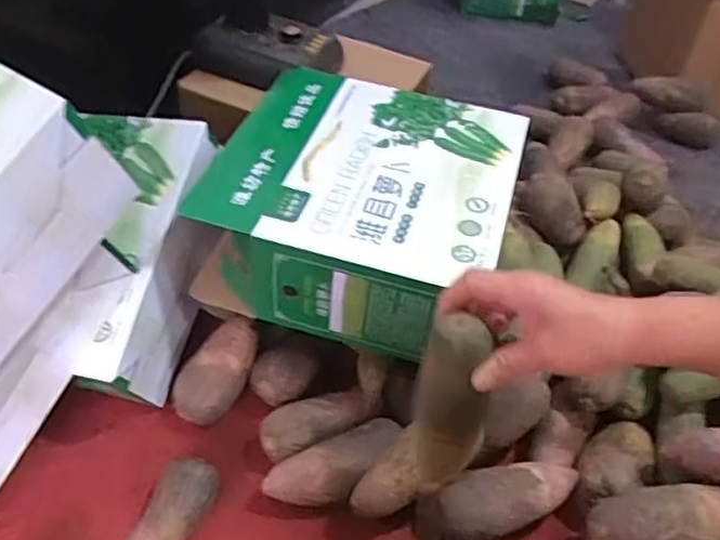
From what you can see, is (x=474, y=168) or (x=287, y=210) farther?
(x=474, y=168)

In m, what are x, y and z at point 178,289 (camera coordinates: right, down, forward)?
(-0.235, 0.025, 0.849)

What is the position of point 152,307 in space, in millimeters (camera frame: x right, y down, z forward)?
(-252, 46, 796)

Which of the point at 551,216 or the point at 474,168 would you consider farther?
the point at 551,216

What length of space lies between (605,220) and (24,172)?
0.809 meters

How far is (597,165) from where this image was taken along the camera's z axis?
4.297 ft

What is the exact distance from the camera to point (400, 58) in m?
1.312

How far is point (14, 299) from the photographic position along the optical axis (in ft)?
1.950

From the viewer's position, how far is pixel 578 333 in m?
0.408

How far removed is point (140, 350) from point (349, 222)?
0.961ft

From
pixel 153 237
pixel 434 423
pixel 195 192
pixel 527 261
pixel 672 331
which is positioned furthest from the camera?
pixel 527 261

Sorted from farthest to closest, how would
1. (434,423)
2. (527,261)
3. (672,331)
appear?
(527,261)
(434,423)
(672,331)

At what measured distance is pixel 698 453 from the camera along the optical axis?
0.700m

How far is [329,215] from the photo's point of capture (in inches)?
29.47

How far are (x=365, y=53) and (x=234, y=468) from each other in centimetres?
82.8

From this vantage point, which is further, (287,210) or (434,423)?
(287,210)

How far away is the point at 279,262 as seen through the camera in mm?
731

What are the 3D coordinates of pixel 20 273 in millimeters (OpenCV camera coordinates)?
(-304, 3, 589)

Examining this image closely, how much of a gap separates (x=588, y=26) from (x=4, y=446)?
1926mm

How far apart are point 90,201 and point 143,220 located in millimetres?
208

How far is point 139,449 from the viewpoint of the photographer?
0.809 meters

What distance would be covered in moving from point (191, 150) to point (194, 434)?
36.2 cm

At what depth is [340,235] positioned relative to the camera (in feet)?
2.394
